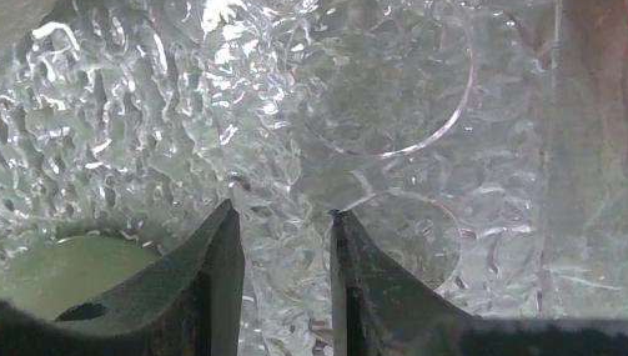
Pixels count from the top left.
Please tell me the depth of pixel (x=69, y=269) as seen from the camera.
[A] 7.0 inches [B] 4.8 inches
A
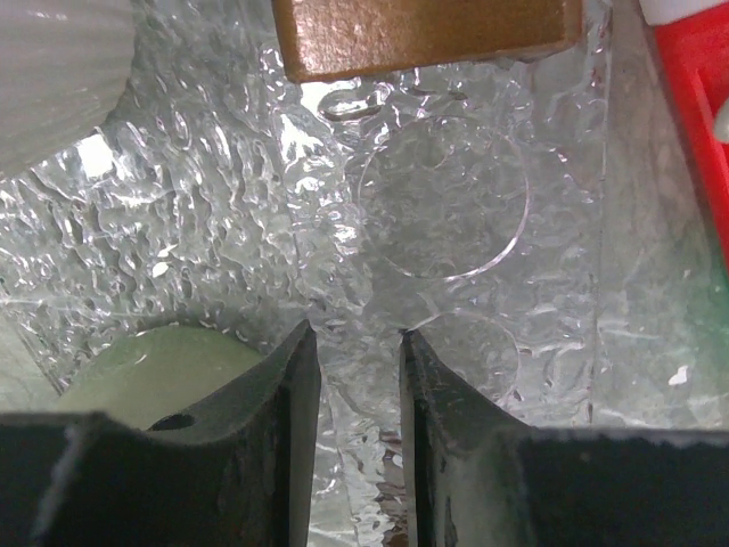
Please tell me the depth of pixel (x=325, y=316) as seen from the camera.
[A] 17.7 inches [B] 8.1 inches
B
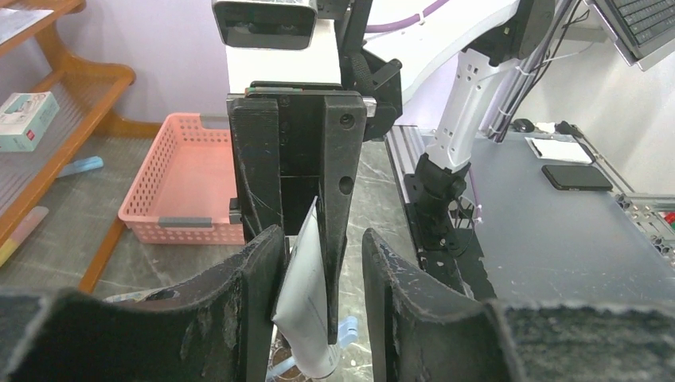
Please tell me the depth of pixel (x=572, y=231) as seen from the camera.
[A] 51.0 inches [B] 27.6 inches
B
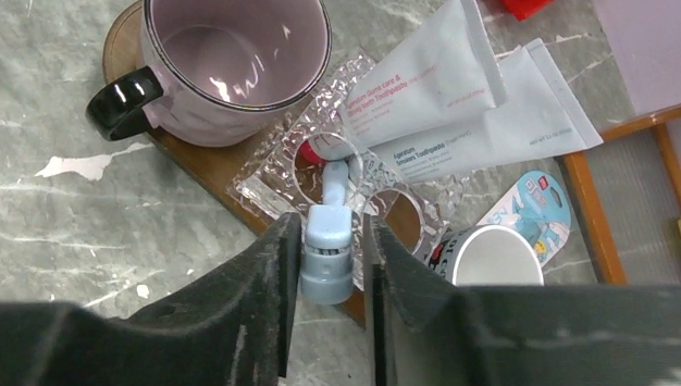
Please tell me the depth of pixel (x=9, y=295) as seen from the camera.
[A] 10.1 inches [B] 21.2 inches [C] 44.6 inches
A
